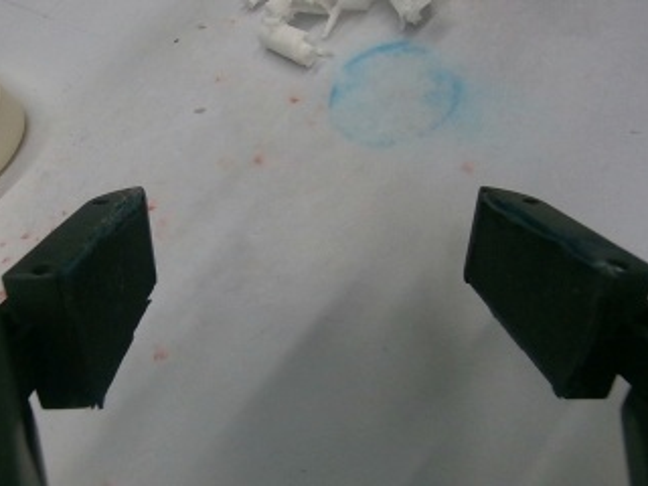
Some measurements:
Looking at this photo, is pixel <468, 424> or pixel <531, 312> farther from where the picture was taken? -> pixel <468, 424>
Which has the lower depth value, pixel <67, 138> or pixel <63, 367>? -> pixel <63, 367>
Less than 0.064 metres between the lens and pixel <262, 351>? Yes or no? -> No.
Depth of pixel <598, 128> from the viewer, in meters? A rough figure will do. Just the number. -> 0.13
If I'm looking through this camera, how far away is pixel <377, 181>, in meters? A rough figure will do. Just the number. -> 0.14
